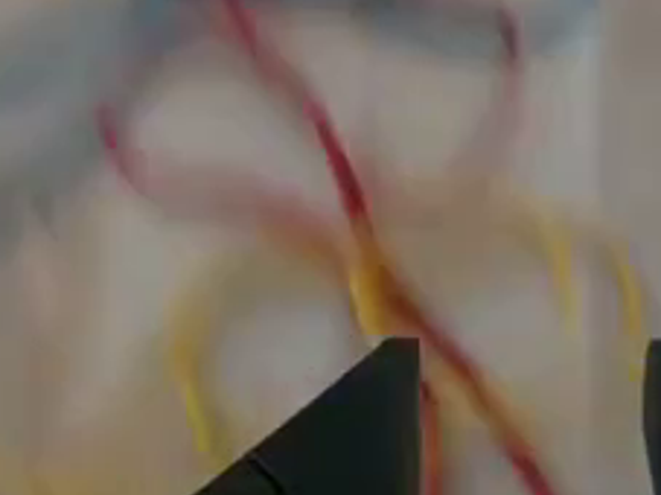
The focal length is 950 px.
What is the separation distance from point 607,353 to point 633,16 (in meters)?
0.070

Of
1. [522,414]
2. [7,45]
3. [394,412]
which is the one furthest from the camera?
[7,45]

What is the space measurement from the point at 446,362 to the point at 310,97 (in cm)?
5.7

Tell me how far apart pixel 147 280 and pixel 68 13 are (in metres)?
0.056

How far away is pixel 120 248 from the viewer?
178 mm

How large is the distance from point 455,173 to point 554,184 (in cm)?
1.9

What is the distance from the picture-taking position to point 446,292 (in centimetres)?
17.3

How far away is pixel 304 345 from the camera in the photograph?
0.565 ft

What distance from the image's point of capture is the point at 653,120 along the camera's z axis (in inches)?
7.10

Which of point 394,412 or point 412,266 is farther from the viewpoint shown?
point 412,266

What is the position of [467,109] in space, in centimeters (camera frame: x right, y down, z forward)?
(2.7, -2.7, 18.2)

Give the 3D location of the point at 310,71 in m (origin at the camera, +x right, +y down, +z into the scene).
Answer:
(-0.003, -0.034, 0.185)

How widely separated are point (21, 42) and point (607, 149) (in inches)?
4.53

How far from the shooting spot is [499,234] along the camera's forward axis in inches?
6.92

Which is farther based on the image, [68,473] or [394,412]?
[68,473]

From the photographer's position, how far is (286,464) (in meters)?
0.075

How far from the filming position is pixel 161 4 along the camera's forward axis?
0.189 meters

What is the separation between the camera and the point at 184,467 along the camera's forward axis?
16.8cm

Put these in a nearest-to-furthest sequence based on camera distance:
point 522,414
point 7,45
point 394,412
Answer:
point 394,412, point 522,414, point 7,45

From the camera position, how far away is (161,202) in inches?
7.07

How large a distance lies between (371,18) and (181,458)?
90mm

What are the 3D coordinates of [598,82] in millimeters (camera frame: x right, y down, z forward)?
(54, -33, 183)
